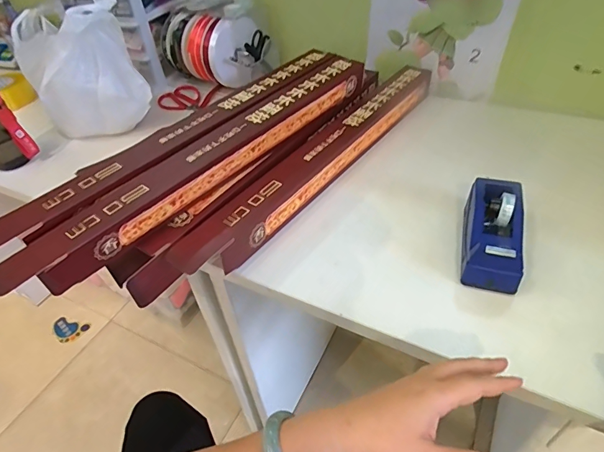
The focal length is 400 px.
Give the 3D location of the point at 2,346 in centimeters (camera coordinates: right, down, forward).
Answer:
(-111.6, 45.1, 146.7)

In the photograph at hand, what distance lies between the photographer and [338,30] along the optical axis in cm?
91.1

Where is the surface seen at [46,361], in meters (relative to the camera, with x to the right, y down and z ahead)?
(-0.907, 0.482, 1.402)

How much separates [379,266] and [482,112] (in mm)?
490

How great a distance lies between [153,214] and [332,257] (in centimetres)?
24.8

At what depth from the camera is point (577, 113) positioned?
789 mm

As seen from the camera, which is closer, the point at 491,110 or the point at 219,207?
the point at 219,207

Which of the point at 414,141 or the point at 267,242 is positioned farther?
the point at 414,141

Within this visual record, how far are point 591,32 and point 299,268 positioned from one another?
663 millimetres

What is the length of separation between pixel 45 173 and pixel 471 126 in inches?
35.96

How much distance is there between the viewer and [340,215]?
24.91 inches

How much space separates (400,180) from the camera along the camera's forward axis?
68.0 cm

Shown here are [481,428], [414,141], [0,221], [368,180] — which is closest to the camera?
[0,221]

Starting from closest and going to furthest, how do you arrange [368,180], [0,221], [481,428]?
1. [0,221]
2. [368,180]
3. [481,428]

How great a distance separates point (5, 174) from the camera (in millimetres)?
828

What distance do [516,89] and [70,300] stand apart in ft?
5.318

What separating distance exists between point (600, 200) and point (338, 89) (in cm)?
45.3

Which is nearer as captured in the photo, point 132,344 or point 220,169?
point 220,169

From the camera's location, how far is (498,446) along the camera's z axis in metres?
1.029

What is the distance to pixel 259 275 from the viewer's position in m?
0.558

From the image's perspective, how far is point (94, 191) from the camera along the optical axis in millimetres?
521

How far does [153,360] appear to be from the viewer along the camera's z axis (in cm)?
132.2

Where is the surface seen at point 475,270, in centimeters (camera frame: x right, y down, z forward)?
(21.0, 5.4, 49.1)
